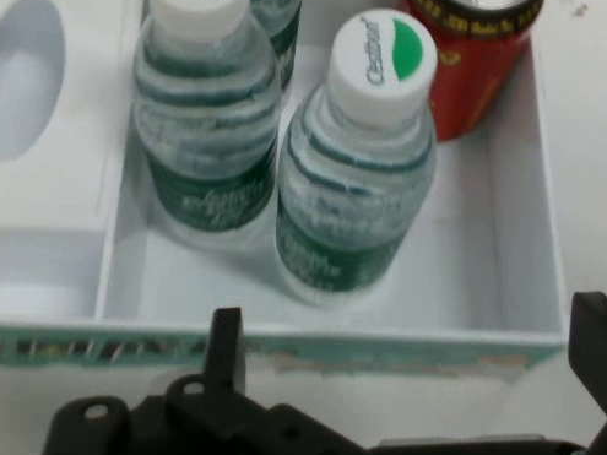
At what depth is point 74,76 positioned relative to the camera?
34.1 cm

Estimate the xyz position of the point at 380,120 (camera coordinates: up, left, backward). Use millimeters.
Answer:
(33, -24, -231)

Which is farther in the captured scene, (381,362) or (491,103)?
(491,103)

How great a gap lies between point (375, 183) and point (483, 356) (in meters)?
0.118

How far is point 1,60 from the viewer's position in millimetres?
369

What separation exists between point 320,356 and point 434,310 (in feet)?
0.264

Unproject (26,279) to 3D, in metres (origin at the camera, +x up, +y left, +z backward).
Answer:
(-0.025, 0.135, -0.361)

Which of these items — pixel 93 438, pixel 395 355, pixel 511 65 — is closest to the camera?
pixel 93 438

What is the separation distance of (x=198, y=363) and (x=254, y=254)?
0.220ft

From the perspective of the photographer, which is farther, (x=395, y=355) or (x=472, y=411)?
(x=472, y=411)

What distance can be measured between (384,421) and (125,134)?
187 millimetres

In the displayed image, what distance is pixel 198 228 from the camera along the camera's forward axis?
358mm

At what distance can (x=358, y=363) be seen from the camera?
0.355 m

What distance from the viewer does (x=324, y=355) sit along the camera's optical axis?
0.339 meters

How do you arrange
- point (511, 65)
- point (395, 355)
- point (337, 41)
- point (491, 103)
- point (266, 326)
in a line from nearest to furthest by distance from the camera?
point (337, 41) → point (266, 326) → point (395, 355) → point (511, 65) → point (491, 103)

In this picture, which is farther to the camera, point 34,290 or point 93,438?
point 34,290

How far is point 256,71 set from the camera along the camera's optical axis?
0.272 m

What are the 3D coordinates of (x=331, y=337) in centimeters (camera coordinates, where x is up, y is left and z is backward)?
(-4.6, -1.2, -30.9)

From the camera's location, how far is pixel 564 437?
1.220ft

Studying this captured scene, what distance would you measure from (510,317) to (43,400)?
235 millimetres

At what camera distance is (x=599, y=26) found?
18.53 inches

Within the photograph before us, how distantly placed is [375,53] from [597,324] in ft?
0.334

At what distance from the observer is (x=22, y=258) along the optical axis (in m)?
0.339
